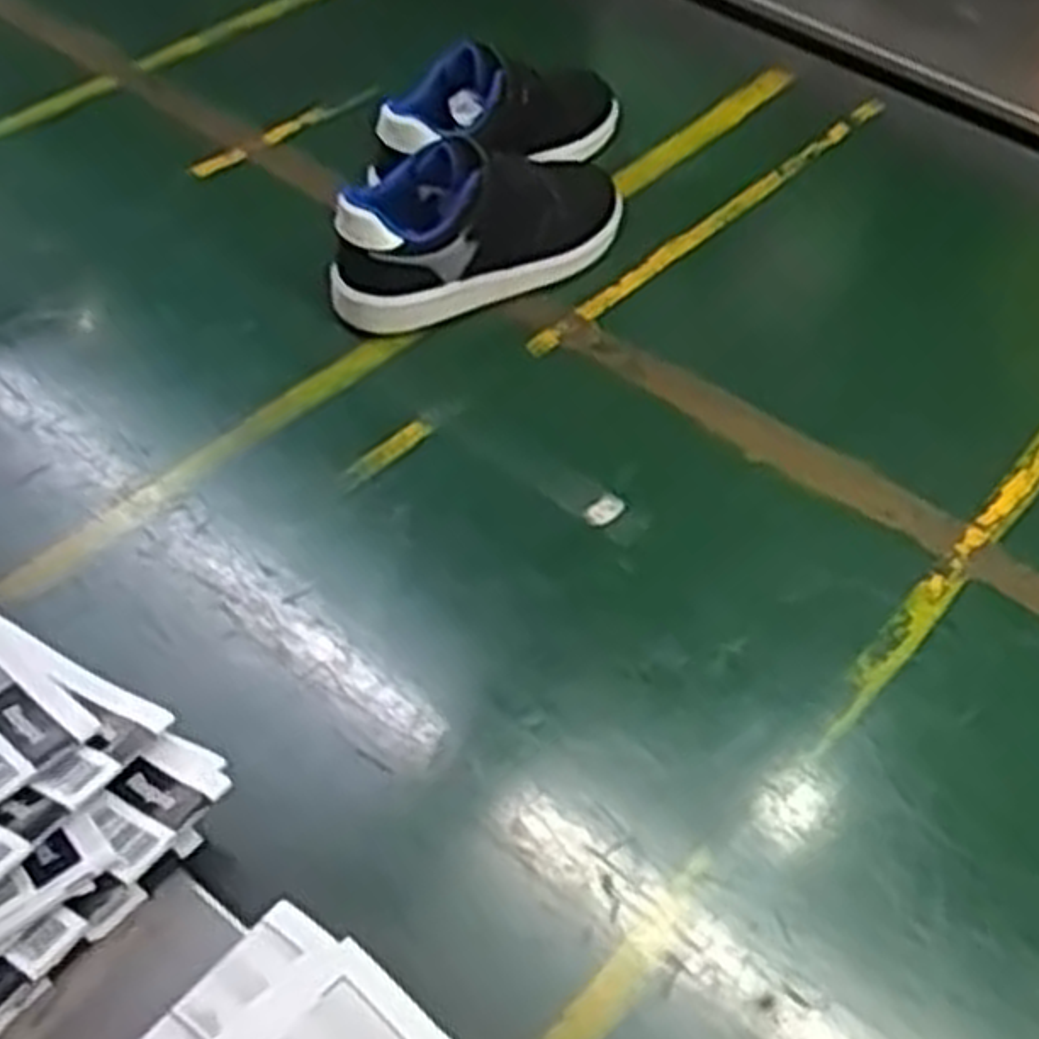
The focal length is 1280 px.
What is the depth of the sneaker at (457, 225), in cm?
78.8
